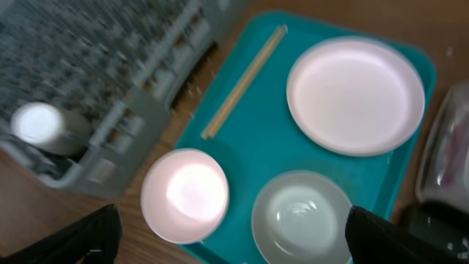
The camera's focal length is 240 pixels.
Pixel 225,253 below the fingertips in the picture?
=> yes
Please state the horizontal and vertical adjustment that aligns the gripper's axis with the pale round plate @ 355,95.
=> right: 7.2 in and down: 1.1 in
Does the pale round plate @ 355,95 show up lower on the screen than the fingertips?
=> no
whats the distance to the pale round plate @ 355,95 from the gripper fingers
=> 13.1 in
